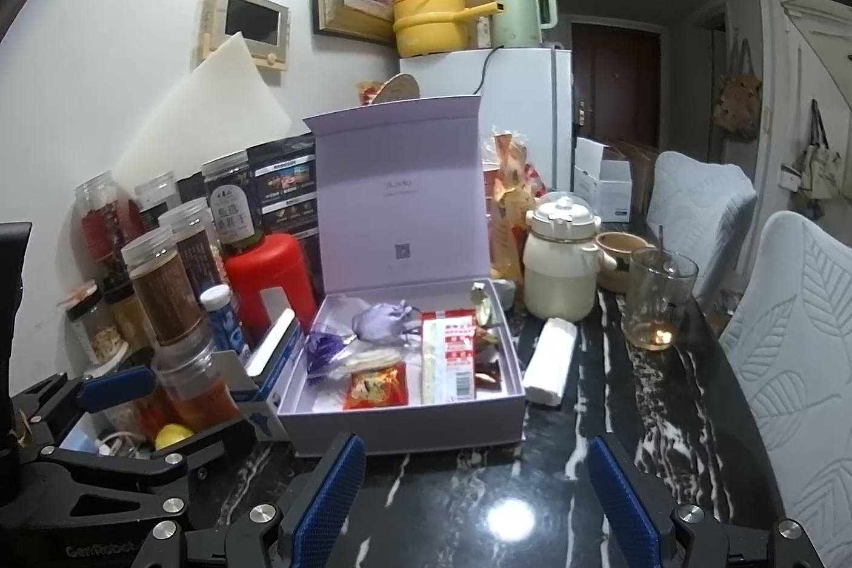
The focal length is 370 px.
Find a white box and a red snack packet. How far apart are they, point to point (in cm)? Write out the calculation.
White box: at (600, 177), depth ~ 78.0 cm
Red snack packet: at (371, 388), depth ~ 35.9 cm
Difference across the image ~ 57.4 cm
Depth difference = 78.0 - 35.9 = 42.1 cm
Total distance = sqrt(difference across the image**2 + depth difference**2) = sqrt(57.4**2 + 42.1**2) = 71.2 cm
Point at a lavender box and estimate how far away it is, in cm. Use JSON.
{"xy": [399, 169], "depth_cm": 44.3}
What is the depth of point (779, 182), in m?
1.306
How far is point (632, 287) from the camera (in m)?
0.418
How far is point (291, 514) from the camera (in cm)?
7.8
